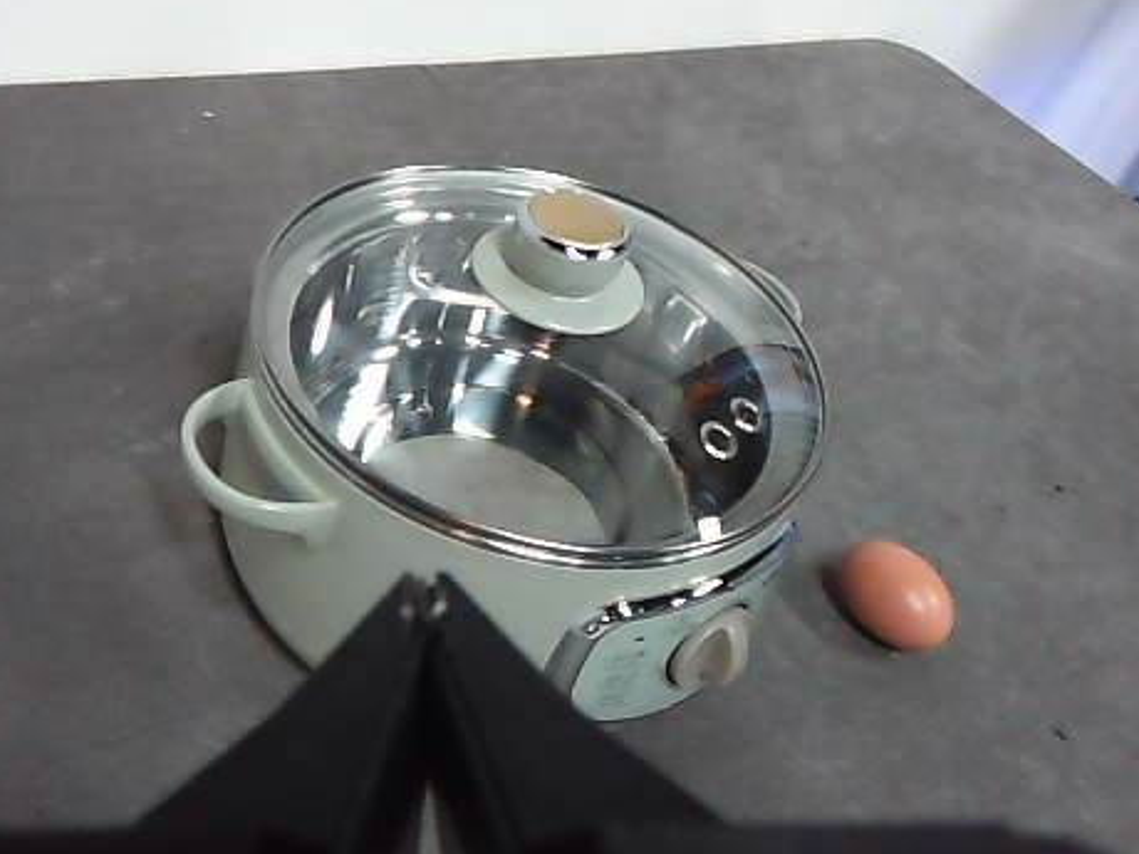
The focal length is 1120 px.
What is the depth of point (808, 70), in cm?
105.2
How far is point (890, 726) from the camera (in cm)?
52.0
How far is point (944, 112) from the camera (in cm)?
103.6
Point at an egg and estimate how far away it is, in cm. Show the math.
Position in the image: (895, 592)
Endpoints: (868, 633), (923, 559)
Span in pixels = √((923 - 868)² + (633 - 559)²) = 92 px
Actual span ≈ 4.5 cm
Distance from the camera = focal length × actual span / span in pixels = 1120 × 4.5 / 92 = 54.8 cm
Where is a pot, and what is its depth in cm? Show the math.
Position in the image: (357, 535)
Endpoints: (247, 354), (785, 541)
Span in pixels = √((785 - 247)² + (541 - 354)²) = 570 px
Actual span ≈ 21.1 cm
Distance from the camera = focal length × actual span / span in pixels = 1120 × 21.1 / 570 = 41.5 cm
